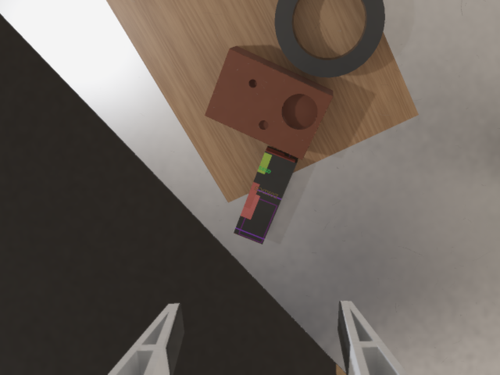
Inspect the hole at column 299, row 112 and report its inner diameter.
~3.9 cm
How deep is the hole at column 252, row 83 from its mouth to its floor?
~0.6 cm
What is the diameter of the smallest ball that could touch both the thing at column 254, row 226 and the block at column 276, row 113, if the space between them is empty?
~1.2 cm
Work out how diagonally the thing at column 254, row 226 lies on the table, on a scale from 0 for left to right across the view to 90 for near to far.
~71°
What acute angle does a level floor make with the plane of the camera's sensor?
~24°
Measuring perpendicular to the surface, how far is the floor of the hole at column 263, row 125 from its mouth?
~0.4 cm
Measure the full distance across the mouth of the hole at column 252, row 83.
~0.9 cm
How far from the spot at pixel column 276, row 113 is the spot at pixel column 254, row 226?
~15.3 cm
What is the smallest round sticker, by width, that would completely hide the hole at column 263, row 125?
~1.1 cm
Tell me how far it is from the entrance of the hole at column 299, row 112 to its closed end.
~1.2 cm
